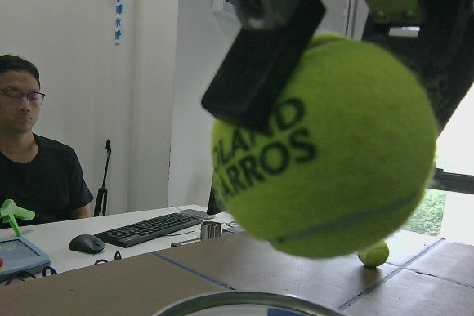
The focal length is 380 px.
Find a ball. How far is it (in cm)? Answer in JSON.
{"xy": [322, 185], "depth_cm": 11.5}
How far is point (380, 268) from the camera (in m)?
0.85
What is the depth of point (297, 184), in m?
0.12
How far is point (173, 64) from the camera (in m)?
2.40
